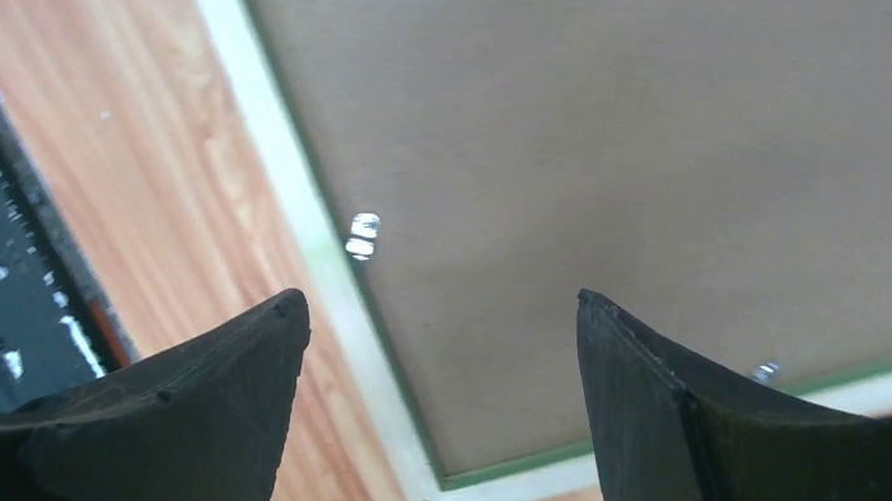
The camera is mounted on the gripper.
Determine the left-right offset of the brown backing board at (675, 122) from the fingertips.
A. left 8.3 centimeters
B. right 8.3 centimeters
B
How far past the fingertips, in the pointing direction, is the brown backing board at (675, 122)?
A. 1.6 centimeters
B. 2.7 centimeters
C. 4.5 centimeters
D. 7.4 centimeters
D
